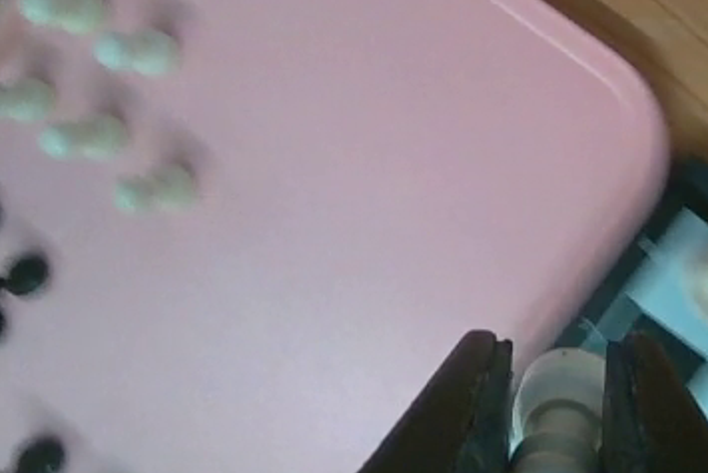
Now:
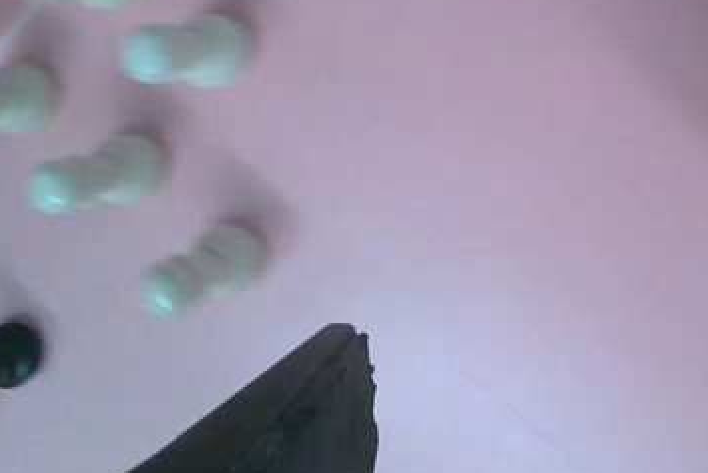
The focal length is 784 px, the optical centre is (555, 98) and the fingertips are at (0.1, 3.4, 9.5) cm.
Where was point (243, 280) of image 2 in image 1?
[182, 200]
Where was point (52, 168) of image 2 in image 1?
[54, 126]
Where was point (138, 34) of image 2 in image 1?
[106, 39]
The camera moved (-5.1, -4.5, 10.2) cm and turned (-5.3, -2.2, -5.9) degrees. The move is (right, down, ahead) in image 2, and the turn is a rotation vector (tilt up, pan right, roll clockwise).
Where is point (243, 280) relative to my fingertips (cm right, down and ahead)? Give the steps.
In image 1: (182, 200)
Lens distortion: small
With the camera's turn undone = (182, 200) rotated by (5.3, 2.2, 5.9) degrees = (216, 90)
Disparity in y = 90 - 280 = -190 px
Pixels from centre = 90 - 98 = -8 px
Depth = (focal length * move down - pixels from centre * move ahead) / disparity = (784 * (-4.5) - (-8) * 10.2) / (-190) = (-3528 - (-81.6)) / (-190) = -3446.4 / (-190) = 18.1 cm
Right of the camera = (x - centre x) * depth / focal length = (243 - 555) * 18.1 / 784 = -7.2 cm
Down from the camera = (y - centre y) * depth / focal length = (280 - 98) * 18.1 / 784 = 4.2 cm
From the fingertips = (right, down, depth) - fingertips = (-7.2, 4.2, 18.1) - (0.1, 3.4, 9.5) = (-7.3, 0.8, 8.6) cm
Between the fingers? no
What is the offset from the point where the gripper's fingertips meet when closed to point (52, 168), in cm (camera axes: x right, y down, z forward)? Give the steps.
In image 1: (54, 126)
Lens distortion: small
With the camera's turn undone = (54, 126) rotated by (5.3, 2.2, 5.9) degrees = (97, 5)
Disparity in y = 5 - 168 = -163 px
Pixels from centre = 5 - 98 = -93 px
Depth = (focal length * move down - pixels from centre * move ahead) / disparity = (784 * (-4.5) - (-93) * 10.2) / (-163) = (-3528 - (-948.6)) / (-163) = -2579.4 / (-163) = 15.8 cm
Right of the camera ≈ -10.3 cm
Down from the camera ≈ 1.4 cm
From the fingertips = (right, down, depth) - fingertips = (-10.3, 1.4, 15.8) - (0.1, 3.4, 9.5) = (-10.4, -2.0, 6.3) cm
Between the fingers? no
